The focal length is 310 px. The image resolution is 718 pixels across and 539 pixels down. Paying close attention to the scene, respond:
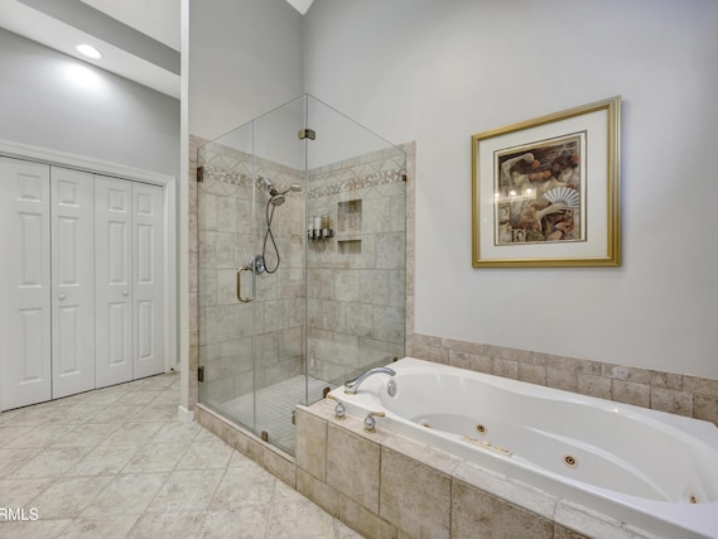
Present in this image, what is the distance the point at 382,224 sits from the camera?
235 centimetres

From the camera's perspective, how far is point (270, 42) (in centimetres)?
271

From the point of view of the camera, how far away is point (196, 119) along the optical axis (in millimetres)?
2209

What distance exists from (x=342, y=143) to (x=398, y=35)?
86 cm

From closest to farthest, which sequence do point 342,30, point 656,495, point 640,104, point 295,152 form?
point 656,495
point 640,104
point 295,152
point 342,30

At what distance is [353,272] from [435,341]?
763 mm

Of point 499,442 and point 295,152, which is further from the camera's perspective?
point 295,152

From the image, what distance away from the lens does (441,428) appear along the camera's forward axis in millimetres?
1843

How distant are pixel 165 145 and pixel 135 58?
0.73m

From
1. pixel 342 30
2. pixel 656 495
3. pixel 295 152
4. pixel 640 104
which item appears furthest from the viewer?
pixel 342 30

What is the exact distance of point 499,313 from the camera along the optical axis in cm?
196

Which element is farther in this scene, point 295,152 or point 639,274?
point 295,152

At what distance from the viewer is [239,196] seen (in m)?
2.19

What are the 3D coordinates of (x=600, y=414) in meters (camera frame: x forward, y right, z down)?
(1.53, 1.12, 0.68)

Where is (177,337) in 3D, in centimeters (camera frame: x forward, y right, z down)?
(318, -193, 72)

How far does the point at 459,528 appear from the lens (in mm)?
1055

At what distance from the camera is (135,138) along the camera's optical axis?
110 inches

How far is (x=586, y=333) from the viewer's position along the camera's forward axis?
171cm

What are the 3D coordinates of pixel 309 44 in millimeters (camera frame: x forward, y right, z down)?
(2965, -484, -2151)

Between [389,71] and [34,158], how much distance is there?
2813 mm

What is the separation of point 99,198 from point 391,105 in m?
2.63

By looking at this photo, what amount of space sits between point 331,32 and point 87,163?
2.40 m

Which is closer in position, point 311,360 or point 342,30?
point 311,360
